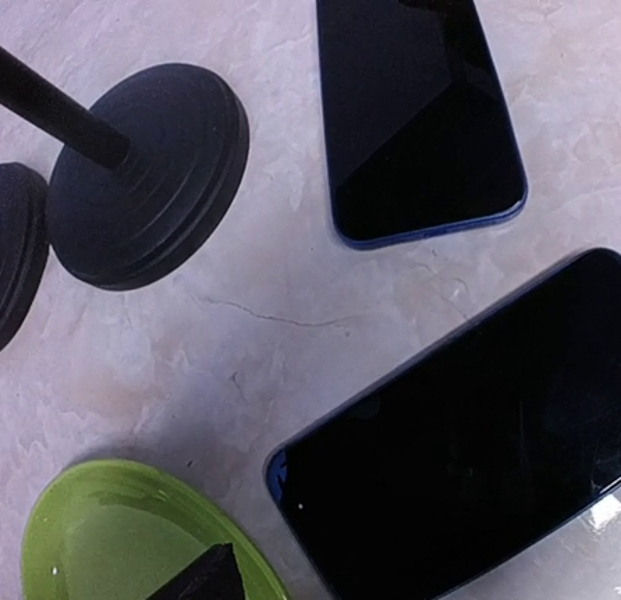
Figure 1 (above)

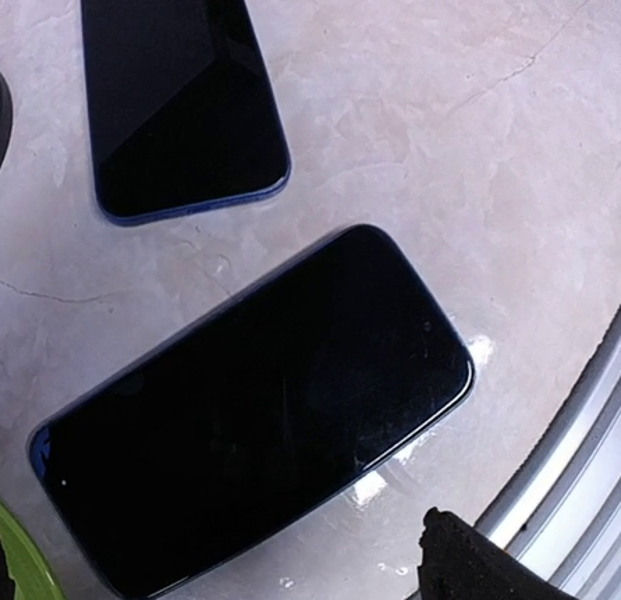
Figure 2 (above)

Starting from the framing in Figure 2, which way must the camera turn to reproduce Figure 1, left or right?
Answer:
left
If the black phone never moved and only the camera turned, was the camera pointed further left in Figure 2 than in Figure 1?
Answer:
no
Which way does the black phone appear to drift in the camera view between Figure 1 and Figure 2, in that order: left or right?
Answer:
left
